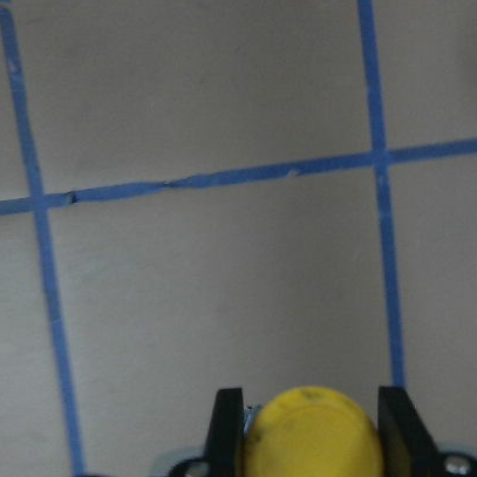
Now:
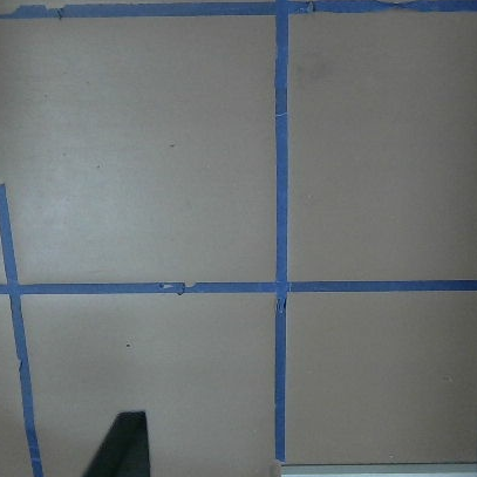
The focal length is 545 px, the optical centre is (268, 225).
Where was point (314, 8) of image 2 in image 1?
[74, 199]
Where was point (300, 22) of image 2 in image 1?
[61, 215]
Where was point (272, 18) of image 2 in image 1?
[28, 213]
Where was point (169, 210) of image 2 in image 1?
out of view
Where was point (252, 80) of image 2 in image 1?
[17, 284]
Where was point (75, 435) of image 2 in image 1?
out of view
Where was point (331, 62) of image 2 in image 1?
[105, 254]
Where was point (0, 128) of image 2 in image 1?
out of view
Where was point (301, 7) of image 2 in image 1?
[59, 198]
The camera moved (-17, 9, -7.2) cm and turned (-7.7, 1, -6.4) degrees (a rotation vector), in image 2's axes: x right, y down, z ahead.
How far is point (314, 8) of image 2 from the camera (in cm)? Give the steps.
Same point in image 1: (74, 199)
Lens distortion: small
Without the rotation = (74, 199) rotated by (7.7, -1, 6.4) degrees = (68, 102)
Disparity in x = 68 - 314 = -246 px
Pixels from centre = 68 - 268 = -200 px
Depth = (focal length · move right - pixels from centre · move ahead) / disparity = (545 · (-17) - (-200) · (-7.2)) / (-246) = (-9265 - 1440) / (-246) = -10705 / (-246) = 43.5 cm
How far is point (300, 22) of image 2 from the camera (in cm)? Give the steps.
Same point in image 1: (61, 215)
Lens distortion: small
Without the rotation = (61, 215) rotated by (7.7, -1, 6.4) degrees = (54, 117)
Disparity in x = 54 - 300 = -246 px
Pixels from centre = 54 - 268 = -214 px
Depth = (focal length · move right - pixels from centre · move ahead) / disparity = (545 · (-17) - (-214) · (-7.2)) / (-246) = (-9265 - 1540.8) / (-246) = -10805.8 / (-246) = 43.9 cm
